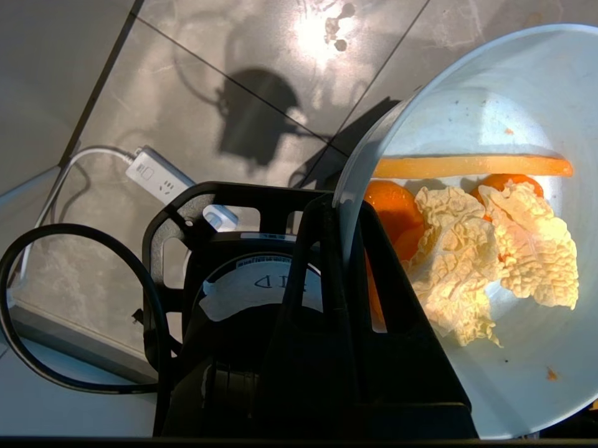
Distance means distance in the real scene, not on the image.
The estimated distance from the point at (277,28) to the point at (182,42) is 15.4 cm.
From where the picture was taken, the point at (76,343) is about 85.3 cm away.
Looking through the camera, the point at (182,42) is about 65.2 cm away.
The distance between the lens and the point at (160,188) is 70.3 cm.
